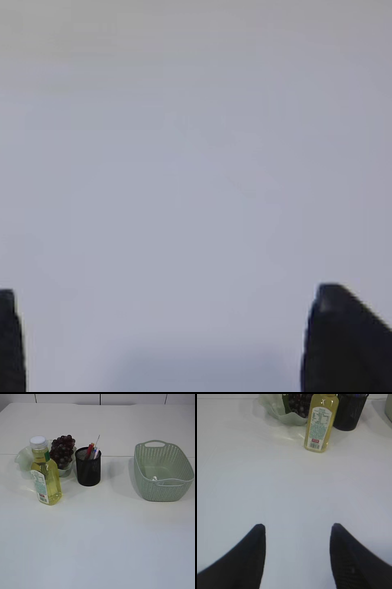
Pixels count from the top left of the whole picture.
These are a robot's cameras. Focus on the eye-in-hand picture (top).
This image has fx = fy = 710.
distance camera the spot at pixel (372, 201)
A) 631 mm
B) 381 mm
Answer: B)
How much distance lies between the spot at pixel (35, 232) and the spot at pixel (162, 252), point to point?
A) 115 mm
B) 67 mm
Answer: B)
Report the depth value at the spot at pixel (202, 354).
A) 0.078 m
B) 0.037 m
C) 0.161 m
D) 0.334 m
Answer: D)
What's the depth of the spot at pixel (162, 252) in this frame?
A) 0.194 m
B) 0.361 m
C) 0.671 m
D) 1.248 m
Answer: B)
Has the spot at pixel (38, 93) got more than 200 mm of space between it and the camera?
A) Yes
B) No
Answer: A)
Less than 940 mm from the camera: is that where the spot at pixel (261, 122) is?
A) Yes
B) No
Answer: A)
